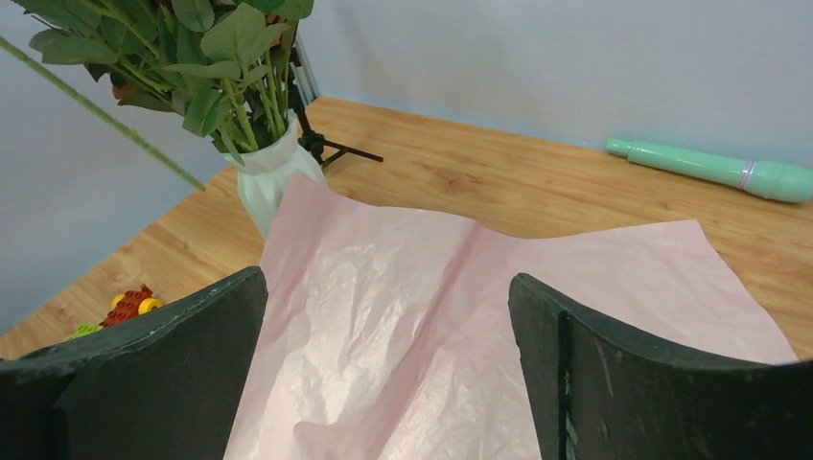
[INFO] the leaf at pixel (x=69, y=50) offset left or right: 201 millimeters to the left
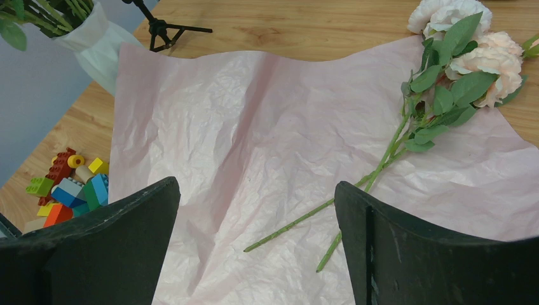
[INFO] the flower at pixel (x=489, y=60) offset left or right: 261 millimeters to the right
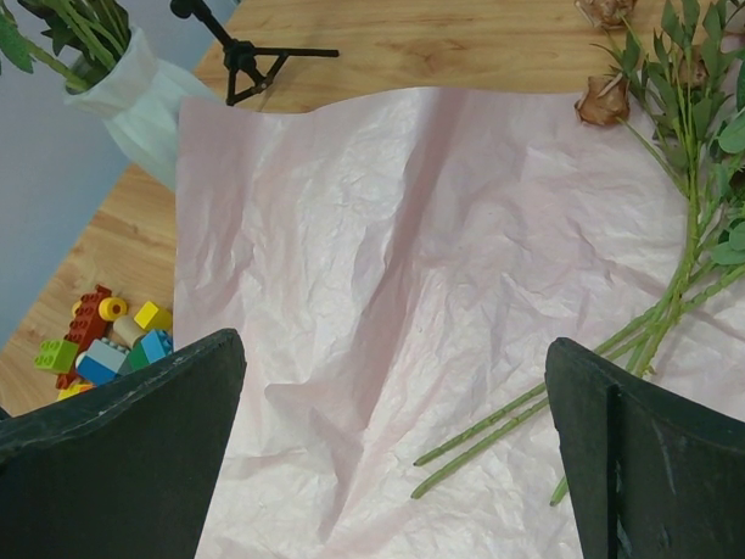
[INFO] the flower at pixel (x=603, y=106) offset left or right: 158 millimeters to the right
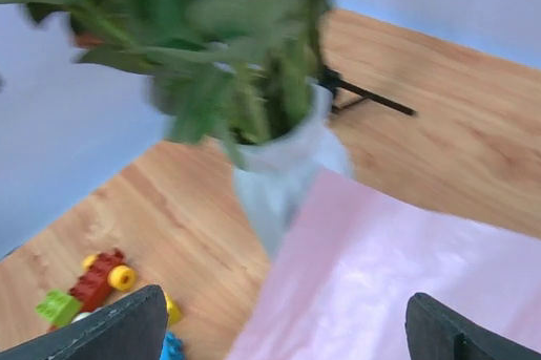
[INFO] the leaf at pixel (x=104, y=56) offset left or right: 93 millimeters to the left
